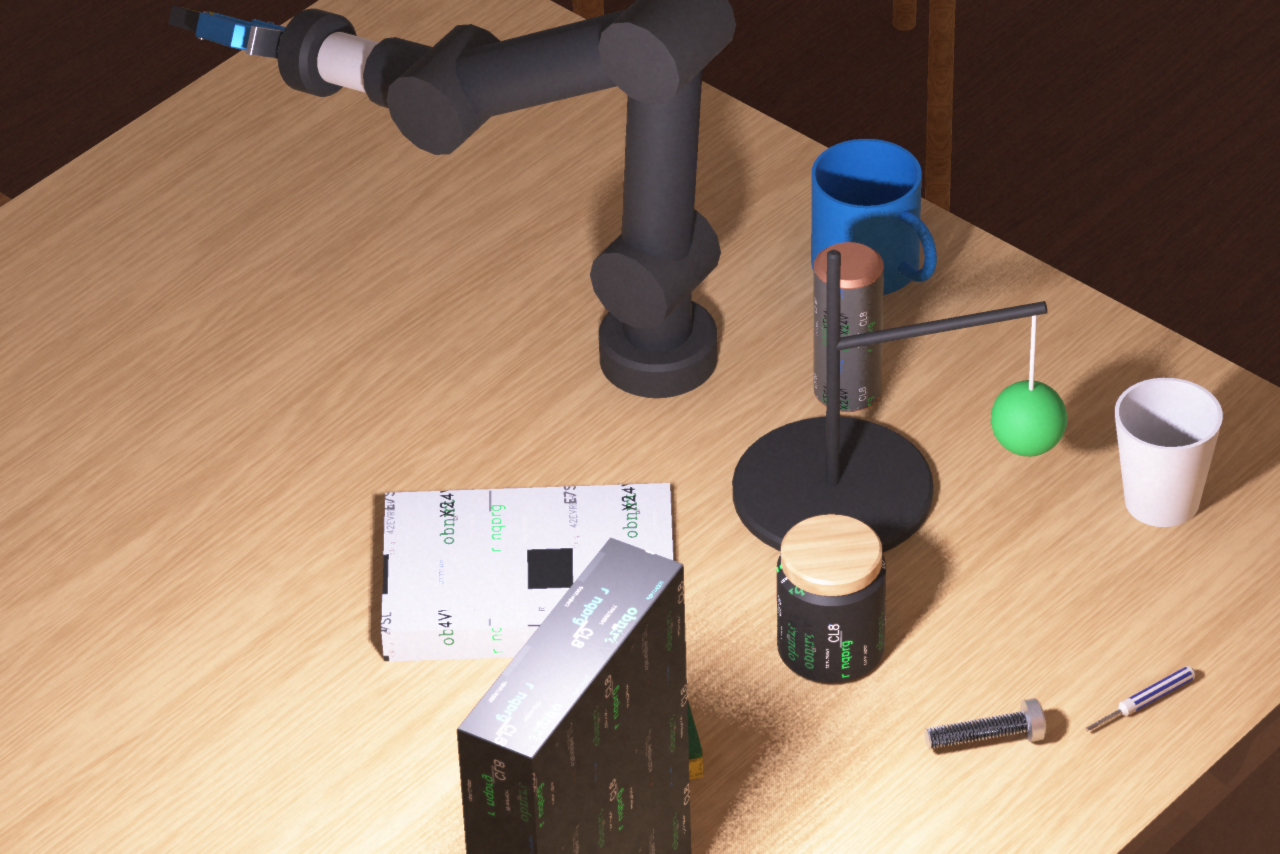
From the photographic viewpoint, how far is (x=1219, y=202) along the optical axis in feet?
16.352

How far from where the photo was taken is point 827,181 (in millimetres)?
3517

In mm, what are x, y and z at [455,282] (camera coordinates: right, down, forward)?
(-148, -116, 3532)

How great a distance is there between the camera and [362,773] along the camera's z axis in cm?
313.6

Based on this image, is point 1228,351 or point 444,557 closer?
point 444,557

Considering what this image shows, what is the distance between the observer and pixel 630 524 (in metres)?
3.272

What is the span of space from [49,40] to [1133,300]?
1.354 meters

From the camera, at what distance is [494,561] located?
3247 millimetres

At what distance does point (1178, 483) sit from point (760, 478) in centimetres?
31.6

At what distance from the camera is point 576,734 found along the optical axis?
2.779m

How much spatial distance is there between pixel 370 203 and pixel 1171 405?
2.336 ft

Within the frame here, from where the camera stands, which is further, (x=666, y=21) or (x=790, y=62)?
(x=790, y=62)

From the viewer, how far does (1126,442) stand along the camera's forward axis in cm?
325.3

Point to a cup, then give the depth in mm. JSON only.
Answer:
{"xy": [1166, 448], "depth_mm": 3234}

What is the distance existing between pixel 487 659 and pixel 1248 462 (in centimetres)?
60.8

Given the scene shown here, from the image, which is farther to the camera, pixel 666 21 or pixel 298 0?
pixel 298 0

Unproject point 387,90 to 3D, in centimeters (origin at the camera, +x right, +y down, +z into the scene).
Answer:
(-19.3, -25.7, 336.6)

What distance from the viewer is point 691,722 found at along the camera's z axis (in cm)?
312.6

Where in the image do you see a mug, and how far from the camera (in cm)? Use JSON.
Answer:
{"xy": [872, 207], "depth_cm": 344.4}
